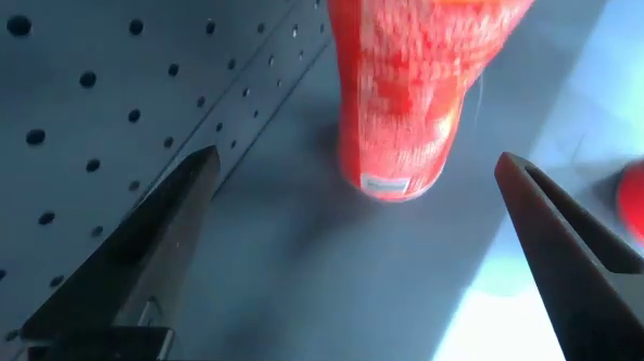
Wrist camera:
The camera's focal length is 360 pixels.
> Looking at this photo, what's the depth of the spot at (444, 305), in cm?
18.8 cm
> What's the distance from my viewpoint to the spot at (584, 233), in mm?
87 mm
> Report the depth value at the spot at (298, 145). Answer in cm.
22.8 cm
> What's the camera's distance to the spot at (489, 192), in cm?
20.6 cm
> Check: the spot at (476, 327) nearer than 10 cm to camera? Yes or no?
no
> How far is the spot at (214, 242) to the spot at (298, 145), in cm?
7.8 cm
